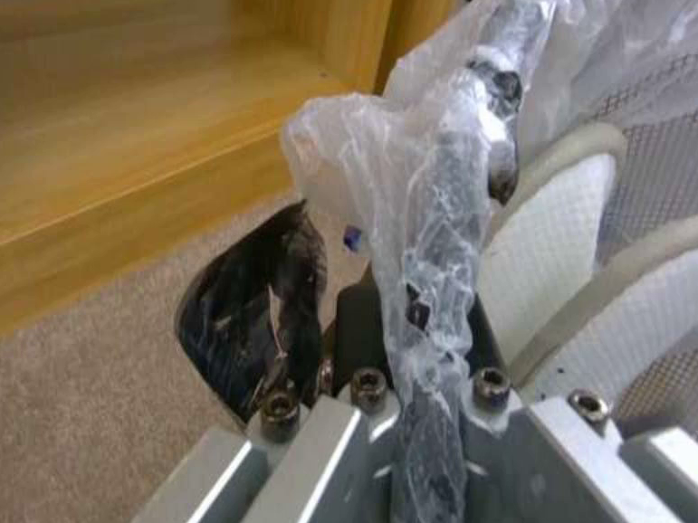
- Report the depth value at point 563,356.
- 13.9 centimeters
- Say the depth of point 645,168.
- 16.3 centimeters
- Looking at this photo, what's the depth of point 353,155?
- 10.7 centimeters
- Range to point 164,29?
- 68.6 centimeters
